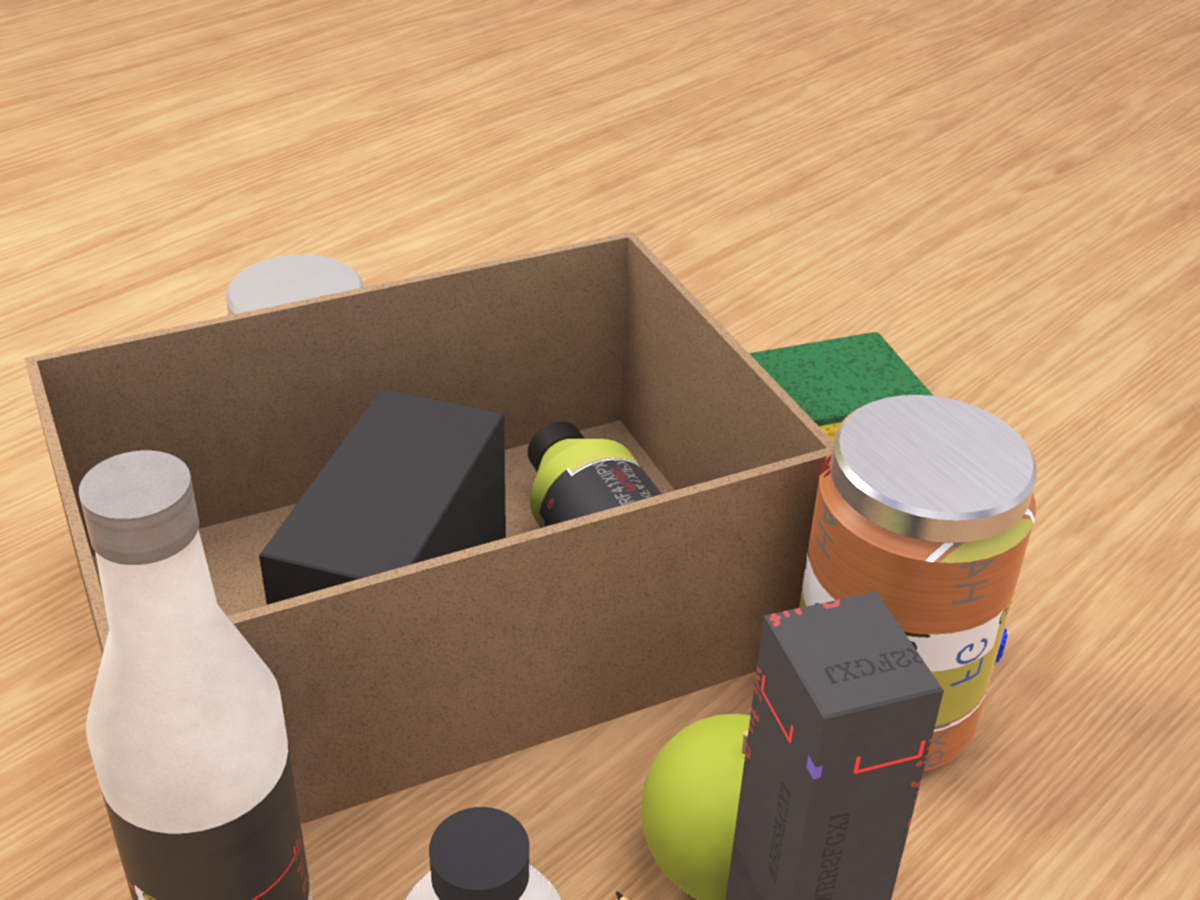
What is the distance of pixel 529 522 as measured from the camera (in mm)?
744

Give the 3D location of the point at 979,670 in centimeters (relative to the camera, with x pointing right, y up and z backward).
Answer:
(15.5, -9.0, -59.3)

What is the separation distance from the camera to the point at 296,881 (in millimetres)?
504

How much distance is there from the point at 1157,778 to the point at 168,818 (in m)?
0.416

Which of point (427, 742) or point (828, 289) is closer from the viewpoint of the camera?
point (427, 742)

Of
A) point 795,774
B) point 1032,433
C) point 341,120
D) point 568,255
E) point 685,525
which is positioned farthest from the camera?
point 341,120

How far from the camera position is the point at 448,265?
94.9 centimetres

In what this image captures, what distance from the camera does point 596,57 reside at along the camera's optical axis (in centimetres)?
122.2

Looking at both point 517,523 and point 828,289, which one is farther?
point 828,289

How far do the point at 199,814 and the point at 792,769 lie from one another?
182mm

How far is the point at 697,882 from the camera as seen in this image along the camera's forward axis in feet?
1.773

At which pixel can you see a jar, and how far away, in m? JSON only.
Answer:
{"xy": [928, 538], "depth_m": 0.542}

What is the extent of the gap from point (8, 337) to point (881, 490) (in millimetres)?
568

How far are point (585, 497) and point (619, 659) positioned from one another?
8.8cm

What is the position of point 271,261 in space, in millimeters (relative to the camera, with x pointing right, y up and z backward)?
(-171, 98, -759)

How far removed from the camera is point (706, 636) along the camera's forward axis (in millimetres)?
640

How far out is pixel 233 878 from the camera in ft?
1.549

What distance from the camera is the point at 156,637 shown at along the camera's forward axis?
16.54 inches
